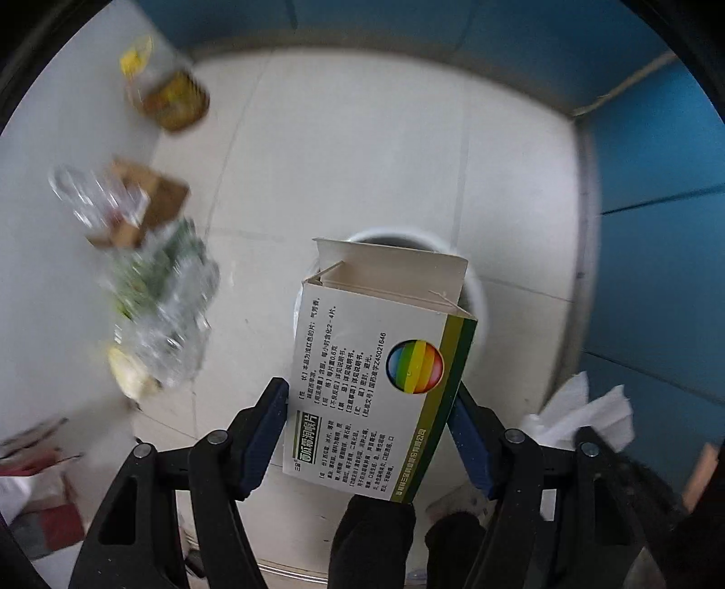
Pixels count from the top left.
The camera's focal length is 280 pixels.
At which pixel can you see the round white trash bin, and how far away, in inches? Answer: [471, 295], 13 in
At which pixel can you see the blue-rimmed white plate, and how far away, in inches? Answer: not in frame
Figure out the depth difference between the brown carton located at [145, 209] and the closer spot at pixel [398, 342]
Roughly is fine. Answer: approx. 14 in
